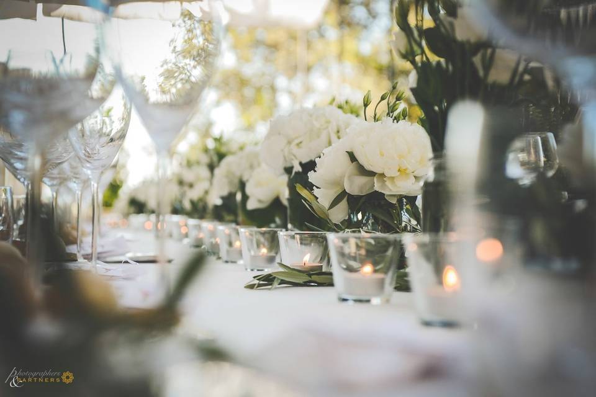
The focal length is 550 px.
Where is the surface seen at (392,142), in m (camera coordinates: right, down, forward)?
(0.14, -0.08, 0.82)

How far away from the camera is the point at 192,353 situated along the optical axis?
0.29m

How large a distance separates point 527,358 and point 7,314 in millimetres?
294

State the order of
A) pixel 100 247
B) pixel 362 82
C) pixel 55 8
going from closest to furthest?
1. pixel 55 8
2. pixel 100 247
3. pixel 362 82

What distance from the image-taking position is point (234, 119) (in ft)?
33.9

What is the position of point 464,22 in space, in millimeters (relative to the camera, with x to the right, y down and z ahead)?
(180, -191, 592)

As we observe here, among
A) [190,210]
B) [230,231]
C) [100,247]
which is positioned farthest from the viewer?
[190,210]

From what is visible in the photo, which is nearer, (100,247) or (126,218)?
(100,247)

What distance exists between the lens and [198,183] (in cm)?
296

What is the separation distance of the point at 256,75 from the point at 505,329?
10.6m

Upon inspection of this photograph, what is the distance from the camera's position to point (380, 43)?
9805 mm

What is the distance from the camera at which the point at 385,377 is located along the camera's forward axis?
35 cm

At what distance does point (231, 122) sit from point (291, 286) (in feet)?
28.2

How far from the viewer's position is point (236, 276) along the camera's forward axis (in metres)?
0.87

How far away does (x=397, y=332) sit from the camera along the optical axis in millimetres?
416

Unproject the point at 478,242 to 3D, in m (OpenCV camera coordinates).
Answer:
(0.14, 0.03, 0.42)

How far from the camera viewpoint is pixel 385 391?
34cm

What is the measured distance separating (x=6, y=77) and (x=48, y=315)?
1.16 ft

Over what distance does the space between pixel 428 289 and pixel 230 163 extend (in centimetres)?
158

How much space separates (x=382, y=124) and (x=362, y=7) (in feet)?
31.4

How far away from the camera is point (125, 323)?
28 cm

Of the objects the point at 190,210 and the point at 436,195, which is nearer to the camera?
the point at 436,195

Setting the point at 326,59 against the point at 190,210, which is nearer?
the point at 190,210
